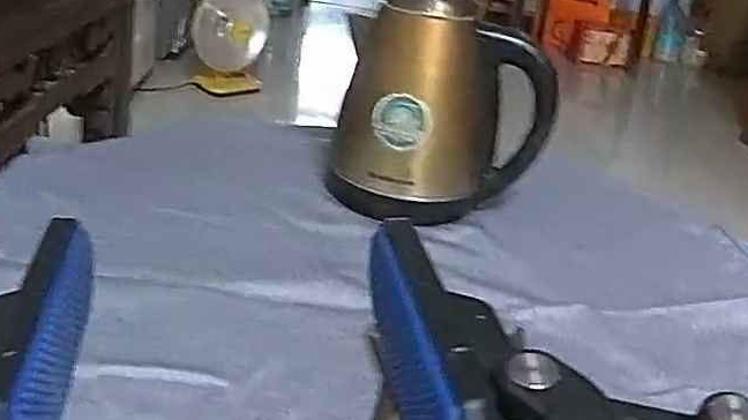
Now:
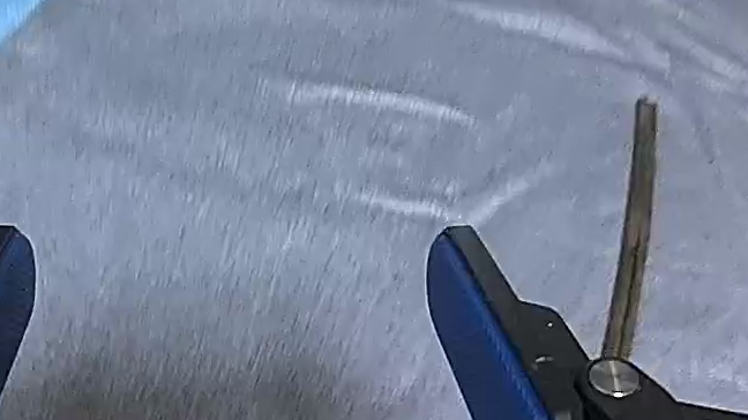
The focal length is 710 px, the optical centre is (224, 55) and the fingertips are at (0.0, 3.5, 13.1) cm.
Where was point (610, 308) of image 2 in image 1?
out of view
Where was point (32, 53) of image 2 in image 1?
out of view
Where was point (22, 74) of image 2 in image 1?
out of view
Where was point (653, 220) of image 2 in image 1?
out of view
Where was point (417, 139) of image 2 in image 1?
[179, 403]
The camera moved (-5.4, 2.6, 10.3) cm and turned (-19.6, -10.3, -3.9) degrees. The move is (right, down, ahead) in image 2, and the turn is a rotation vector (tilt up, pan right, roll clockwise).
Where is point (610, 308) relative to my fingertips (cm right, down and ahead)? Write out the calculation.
Same point in image 1: out of view, so can't triangulate
Estimated depth ≈ 25.2 cm
Right of the camera ≈ 16.2 cm
Down from the camera ≈ 10.6 cm
From the fingertips = (right, down, depth) − fingertips = (16.2, 10.6, 25.2) − (0.0, 3.5, 13.1) = (16.2, 7.1, 12.1) cm
Is that point where the fingertips would close? no
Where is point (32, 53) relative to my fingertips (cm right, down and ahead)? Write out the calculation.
Same point in image 1: out of view, so can't triangulate
Estimated depth ≈ 35.1 cm
Right of the camera ≈ -9.7 cm
Down from the camera ≈ -0.1 cm
From the fingertips = (right, down, depth) − fingertips = (-9.7, -0.1, 35.1) − (0.0, 3.5, 13.1) = (-9.7, -3.6, 22.0) cm
Is that point where the fingertips would close? no
